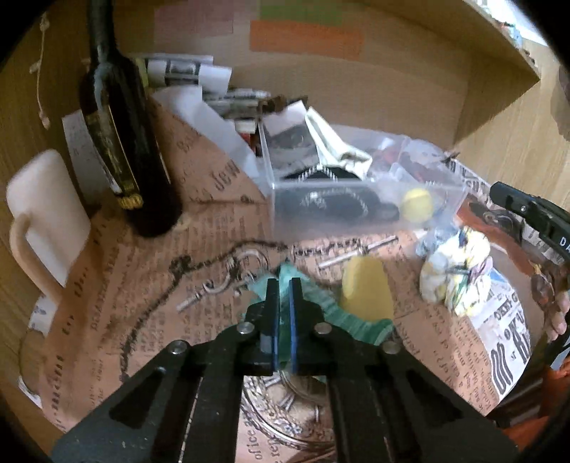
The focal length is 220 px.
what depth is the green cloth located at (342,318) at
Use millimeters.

132 millimeters

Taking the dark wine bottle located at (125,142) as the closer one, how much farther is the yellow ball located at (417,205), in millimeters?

60 millimeters

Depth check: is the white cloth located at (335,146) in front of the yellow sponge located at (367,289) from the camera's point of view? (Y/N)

N

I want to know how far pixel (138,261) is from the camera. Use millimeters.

200 millimeters

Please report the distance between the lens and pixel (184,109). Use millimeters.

214 millimeters

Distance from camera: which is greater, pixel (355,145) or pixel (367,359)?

pixel (355,145)

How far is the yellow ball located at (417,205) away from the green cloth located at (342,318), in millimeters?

164 millimeters

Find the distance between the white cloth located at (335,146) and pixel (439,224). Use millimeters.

183 millimeters

